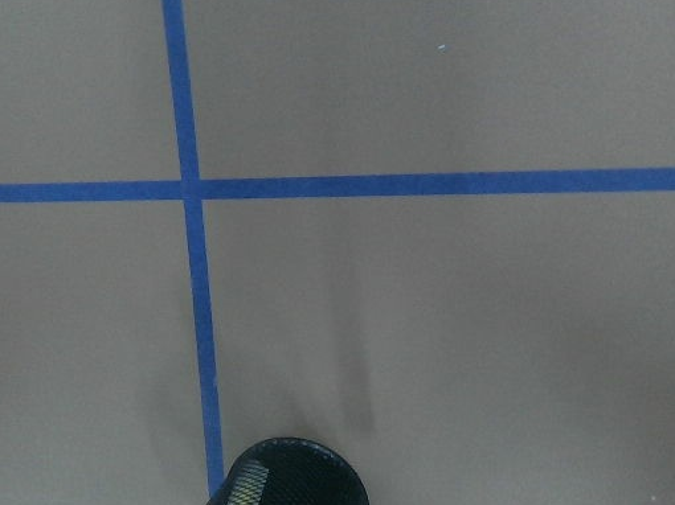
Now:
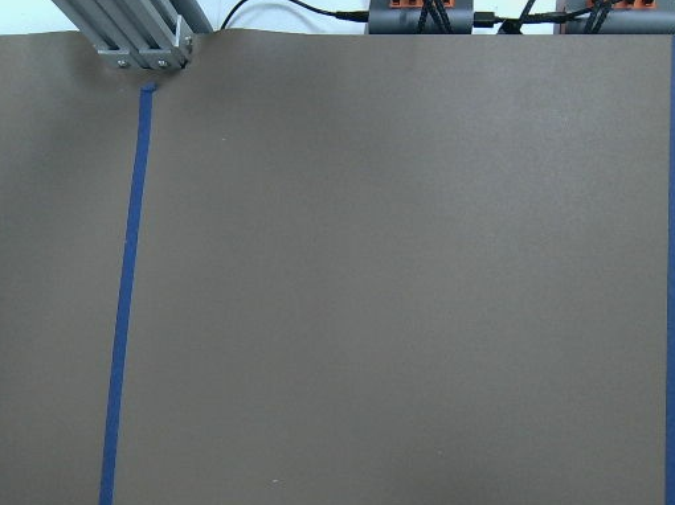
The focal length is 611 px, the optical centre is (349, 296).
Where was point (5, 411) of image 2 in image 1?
[12, 4]
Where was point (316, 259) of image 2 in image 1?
out of view
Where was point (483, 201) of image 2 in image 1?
out of view
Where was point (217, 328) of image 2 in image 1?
out of view
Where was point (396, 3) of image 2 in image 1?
out of view
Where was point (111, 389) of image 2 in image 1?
out of view
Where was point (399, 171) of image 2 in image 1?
out of view
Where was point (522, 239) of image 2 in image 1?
out of view
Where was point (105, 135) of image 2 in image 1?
out of view
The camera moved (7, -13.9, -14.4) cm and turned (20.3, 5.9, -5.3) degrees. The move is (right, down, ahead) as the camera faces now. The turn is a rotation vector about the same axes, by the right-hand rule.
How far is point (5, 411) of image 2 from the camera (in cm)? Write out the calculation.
Match in image 1: (12, 4)
Lens distortion: small
Without the rotation = (12, 4) rotated by (-20.3, -5.9, 5.3) degrees = (-15, 200)
Parallax in y = 200 - 411 = -211 px
Pixels from centre = 200 - 296 = -96 px
Depth = (focal length × move down - pixels from centre × move ahead) / parallax = (611 × (-13.9) - (-96) × (-14.4)) / (-211) = (-8492.9 - 1382.4) / (-211) = -9875.3 / (-211) = 46.8 cm
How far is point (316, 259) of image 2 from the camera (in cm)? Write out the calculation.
Match in image 1: out of view, so can't triangulate
Depth by eye ≈ 45.5 cm
